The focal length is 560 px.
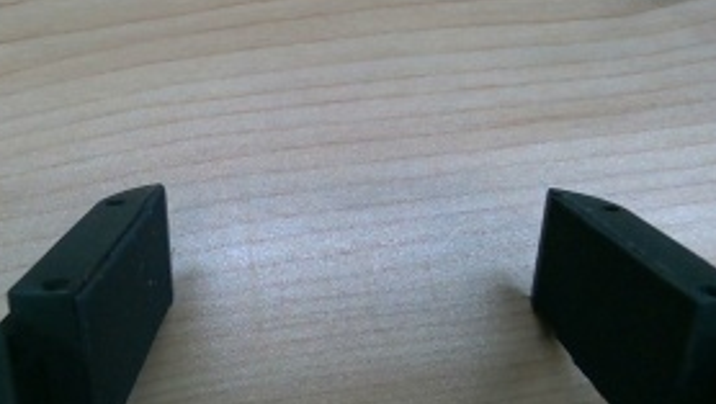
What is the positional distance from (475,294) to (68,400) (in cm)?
7.7

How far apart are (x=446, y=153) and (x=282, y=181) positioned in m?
0.038

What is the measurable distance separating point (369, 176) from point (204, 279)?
42 mm

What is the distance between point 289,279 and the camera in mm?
111

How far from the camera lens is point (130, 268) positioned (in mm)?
74

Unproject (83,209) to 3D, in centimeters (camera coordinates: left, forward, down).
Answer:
(5.8, 11.3, 0.2)

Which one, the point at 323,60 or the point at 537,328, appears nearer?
the point at 537,328

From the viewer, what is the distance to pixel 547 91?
0.139 meters

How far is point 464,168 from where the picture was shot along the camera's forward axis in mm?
127

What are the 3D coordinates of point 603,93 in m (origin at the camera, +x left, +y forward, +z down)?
(-0.059, 0.140, -0.026)

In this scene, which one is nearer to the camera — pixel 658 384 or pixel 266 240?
pixel 658 384

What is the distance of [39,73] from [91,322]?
0.092 meters

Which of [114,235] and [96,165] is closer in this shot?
[114,235]

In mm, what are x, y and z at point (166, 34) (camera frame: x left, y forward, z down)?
(49, 137, -43)

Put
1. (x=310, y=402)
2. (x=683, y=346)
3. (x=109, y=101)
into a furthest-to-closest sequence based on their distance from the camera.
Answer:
(x=109, y=101) > (x=310, y=402) > (x=683, y=346)

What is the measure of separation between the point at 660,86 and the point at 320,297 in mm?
99

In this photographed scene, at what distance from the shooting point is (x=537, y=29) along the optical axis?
148mm

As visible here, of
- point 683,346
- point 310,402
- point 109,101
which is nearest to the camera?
point 683,346

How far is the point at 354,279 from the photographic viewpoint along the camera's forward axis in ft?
0.369

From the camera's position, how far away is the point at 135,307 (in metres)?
0.076

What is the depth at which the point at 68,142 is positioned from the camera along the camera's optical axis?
12.0 cm

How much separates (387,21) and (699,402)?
108mm

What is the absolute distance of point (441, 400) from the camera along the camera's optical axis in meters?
0.104
